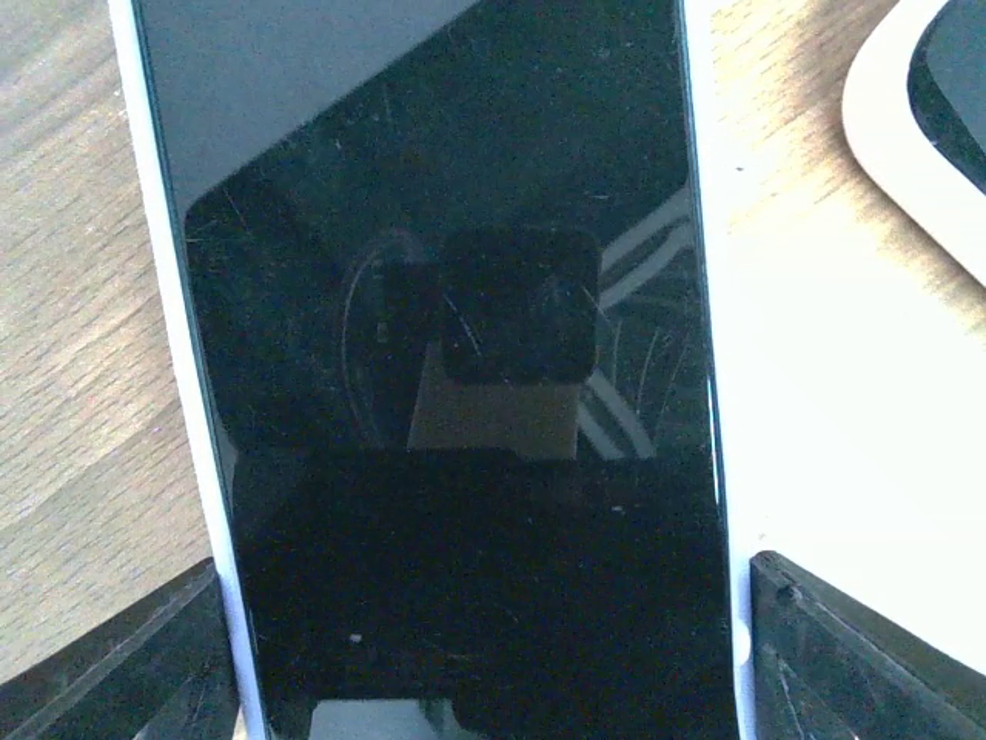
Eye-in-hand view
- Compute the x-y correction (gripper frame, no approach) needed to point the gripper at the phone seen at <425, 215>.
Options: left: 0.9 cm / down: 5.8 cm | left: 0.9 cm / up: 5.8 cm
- left: 0.9 cm / up: 5.8 cm
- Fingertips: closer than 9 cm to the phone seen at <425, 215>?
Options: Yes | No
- Yes
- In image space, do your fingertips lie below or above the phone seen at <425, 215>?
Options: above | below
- below
